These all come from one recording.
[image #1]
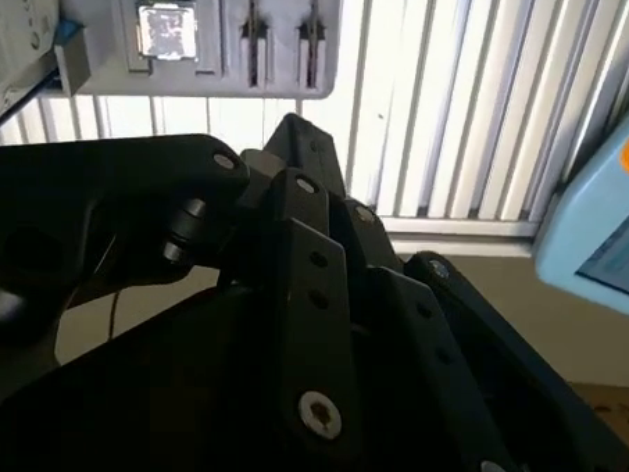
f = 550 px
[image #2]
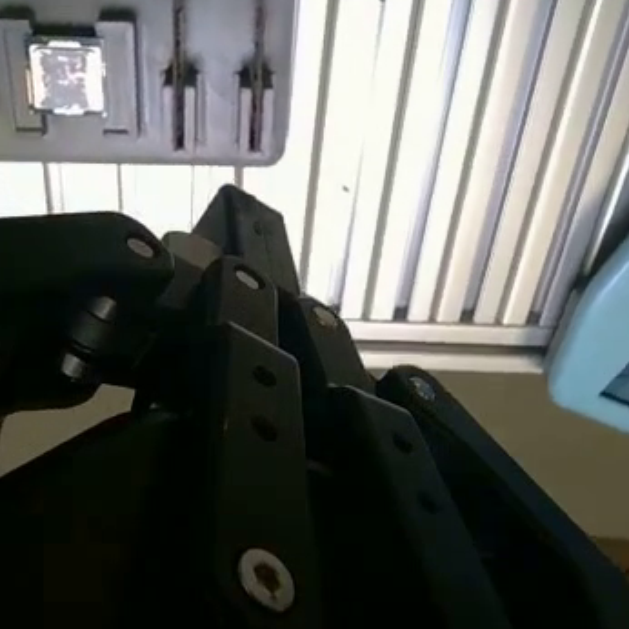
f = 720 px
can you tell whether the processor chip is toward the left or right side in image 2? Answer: Left.
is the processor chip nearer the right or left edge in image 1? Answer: Left.
